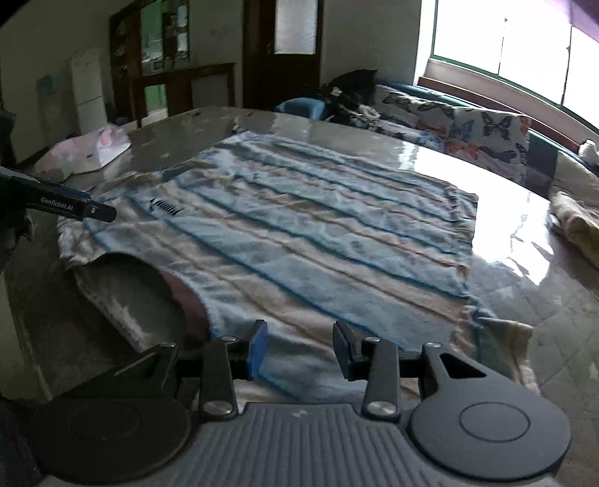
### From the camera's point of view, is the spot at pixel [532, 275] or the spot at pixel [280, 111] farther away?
The spot at pixel [280, 111] is deeper.

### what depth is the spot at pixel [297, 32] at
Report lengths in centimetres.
The depth is 209.9 centimetres.

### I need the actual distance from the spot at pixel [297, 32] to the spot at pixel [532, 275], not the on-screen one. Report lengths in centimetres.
I get 294.4 centimetres.

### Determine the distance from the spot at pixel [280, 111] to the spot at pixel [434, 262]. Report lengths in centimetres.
Just about 146.5 centimetres.

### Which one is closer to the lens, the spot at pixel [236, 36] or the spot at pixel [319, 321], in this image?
Going with the spot at pixel [319, 321].

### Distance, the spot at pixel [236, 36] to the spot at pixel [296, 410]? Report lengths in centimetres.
It comes to 301.7 centimetres.

